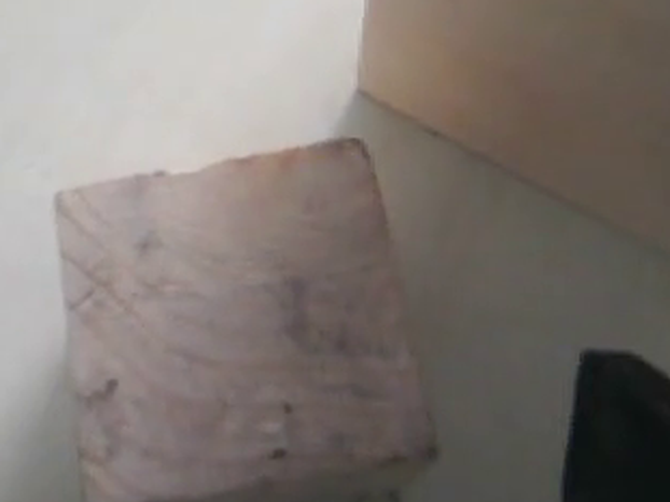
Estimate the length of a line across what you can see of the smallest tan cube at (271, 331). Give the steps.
Real size ≈ 3.7 cm
Edges: (72, 368), (401, 308)
Apparent size = √((401 − 72)² + (368 − 308)²) = 334 px
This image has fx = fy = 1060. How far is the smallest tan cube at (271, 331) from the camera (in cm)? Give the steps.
Distance = focal length × real size / apparent size = 1060 × 3.7 / 334 = 11.7 cm
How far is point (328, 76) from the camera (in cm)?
17.8
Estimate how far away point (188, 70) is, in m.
0.18
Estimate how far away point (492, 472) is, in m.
0.15
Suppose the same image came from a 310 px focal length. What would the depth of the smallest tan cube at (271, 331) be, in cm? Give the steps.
Distance = focal length × real size / apparent size = 310 × 3.7 / 334 = 3.4 cm
